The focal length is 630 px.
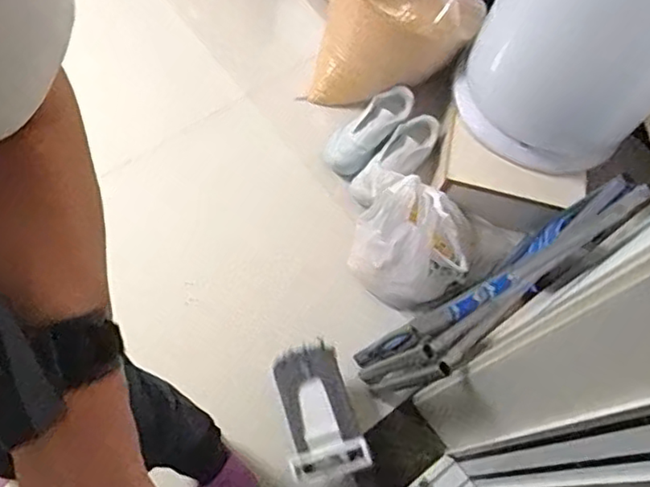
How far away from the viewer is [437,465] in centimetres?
128.1

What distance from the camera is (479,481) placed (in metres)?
1.223

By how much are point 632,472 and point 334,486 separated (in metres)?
0.506

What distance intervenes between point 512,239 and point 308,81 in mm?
616

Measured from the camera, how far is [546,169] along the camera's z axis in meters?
1.383

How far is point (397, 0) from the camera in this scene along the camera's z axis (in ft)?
4.277

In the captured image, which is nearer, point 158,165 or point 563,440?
point 563,440

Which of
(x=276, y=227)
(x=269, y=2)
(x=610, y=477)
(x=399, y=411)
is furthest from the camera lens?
(x=269, y=2)

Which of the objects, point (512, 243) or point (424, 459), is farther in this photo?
point (512, 243)

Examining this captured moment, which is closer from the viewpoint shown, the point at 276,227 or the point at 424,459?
the point at 424,459

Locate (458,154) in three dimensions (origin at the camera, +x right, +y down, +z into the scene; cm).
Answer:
(30.6, -20.8, 147.8)

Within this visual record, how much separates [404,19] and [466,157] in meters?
0.346

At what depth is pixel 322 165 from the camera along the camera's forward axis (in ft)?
4.909

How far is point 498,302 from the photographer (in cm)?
102.6

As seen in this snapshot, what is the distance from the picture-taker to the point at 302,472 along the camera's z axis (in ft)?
3.668

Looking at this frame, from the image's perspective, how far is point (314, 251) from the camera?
4.758 ft

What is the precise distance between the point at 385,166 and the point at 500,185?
26.2 centimetres

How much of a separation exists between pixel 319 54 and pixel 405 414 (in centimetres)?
84.9

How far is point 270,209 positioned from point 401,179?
0.369 m

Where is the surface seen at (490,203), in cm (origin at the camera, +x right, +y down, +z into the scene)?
(36.6, -9.1, 143.3)

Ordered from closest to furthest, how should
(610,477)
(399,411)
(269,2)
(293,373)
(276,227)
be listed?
(610,477)
(293,373)
(399,411)
(276,227)
(269,2)

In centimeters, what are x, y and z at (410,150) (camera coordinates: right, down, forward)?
(19.7, -21.7, 147.1)

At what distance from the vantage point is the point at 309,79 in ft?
5.105
